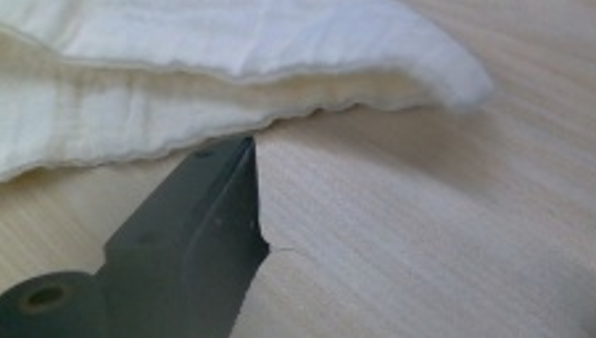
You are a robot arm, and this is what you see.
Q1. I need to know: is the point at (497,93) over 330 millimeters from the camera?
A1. no

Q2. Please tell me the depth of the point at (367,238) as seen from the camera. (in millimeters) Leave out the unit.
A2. 139

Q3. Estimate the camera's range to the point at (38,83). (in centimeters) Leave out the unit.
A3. 19.8

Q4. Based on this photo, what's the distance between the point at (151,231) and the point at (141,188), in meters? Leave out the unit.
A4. 0.096

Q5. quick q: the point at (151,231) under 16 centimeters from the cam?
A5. yes

